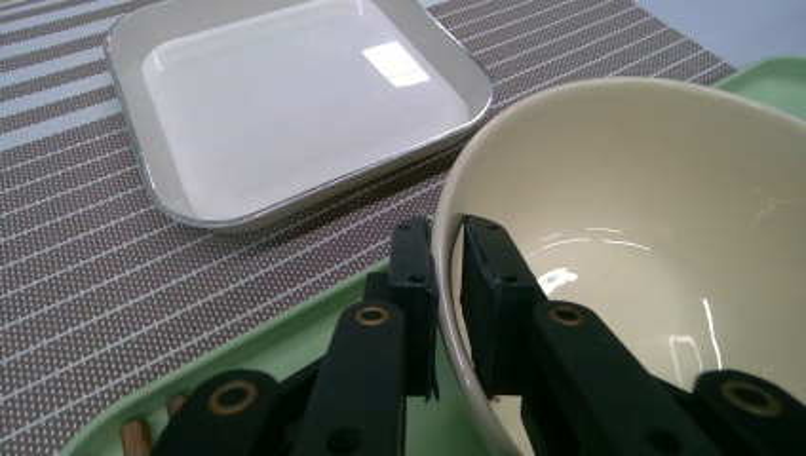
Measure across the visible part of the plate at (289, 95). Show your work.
Actual span ≈ 15.1 cm
Opposite edges: (136, 138), (452, 39)
Span in the image = √((452 − 136)² + (138 − 39)²) = 331 px
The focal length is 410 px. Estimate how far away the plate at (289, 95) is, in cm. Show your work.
Distance from the camera = focal length × actual span ÷ span in the image = 410 × 15.1 ÷ 331 = 18.7 cm
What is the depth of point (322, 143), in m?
0.185
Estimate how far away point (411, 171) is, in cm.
18.0
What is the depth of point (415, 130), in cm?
19.1
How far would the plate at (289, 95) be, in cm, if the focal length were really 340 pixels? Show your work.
Distance from the camera = focal length × actual span ÷ span in the image = 340 × 15.1 ÷ 331 = 15.5 cm
